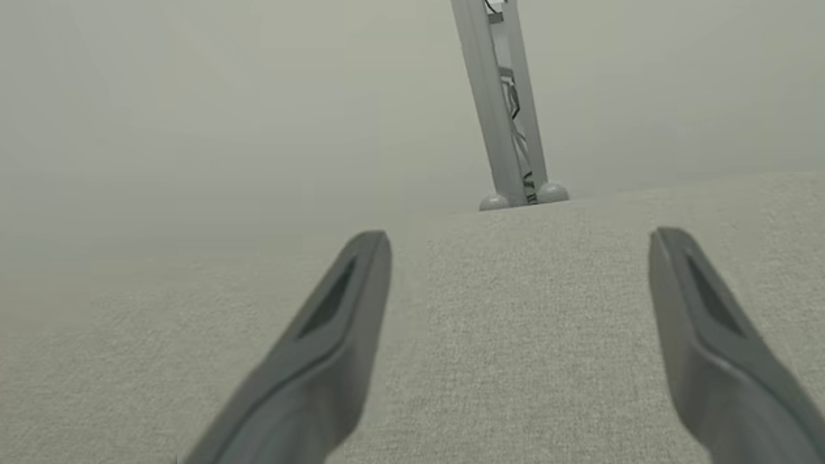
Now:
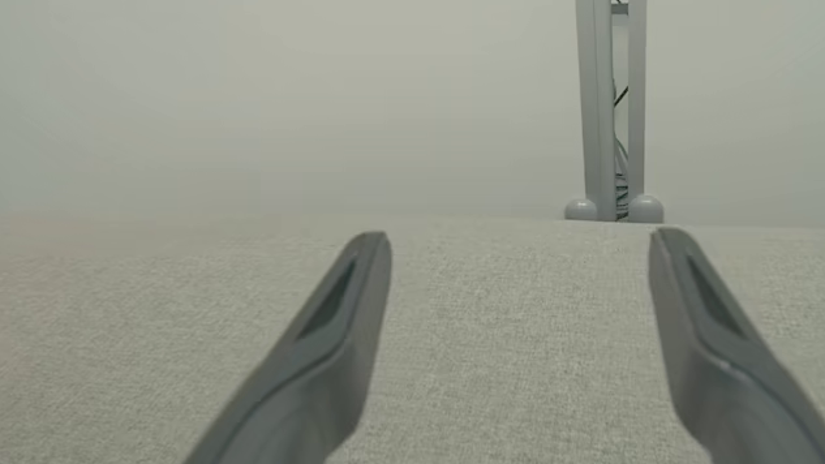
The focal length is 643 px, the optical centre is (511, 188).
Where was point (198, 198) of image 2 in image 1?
[131, 252]
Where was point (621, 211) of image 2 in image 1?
[531, 200]
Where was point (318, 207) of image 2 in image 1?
[250, 242]
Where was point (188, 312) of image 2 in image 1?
[128, 341]
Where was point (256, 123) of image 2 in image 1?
[176, 171]
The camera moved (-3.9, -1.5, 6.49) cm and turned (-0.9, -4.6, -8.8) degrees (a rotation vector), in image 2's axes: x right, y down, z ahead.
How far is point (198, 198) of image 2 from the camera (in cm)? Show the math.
Match in image 1: (131, 252)
Lens distortion: small
Without the rotation = (131, 252) rotated by (0.9, 4.6, 8.8) degrees = (193, 187)
Disparity in y = 187 - 198 = -11 px
Pixels from centre = 187 - 188 = -1 px
Depth = (focal length * move down - pixels from centre * move ahead) / disparity = (643 * (-1.5) - (-1) * 6.49) / (-11) = (-964.5 - (-6.49)) / (-11) = -958.01 / (-11) = 87.1 cm
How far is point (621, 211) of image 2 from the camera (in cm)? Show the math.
Match in image 1: (531, 200)
Lens distortion: small
Without the rotation = (531, 200) rotated by (0.9, 4.6, 8.8) degrees = (581, 197)
Disparity in x = 581 - 621 = -40 px
Pixels from centre = 581 - 511 = 70 px
Depth = (focal length * move right - pixels from centre * move ahead) / disparity = (643 * (-3.9) - 70 * 6.49) / (-40) = (-2507.7 - 454.3) / (-40) = -2962 / (-40) = 74.0 cm
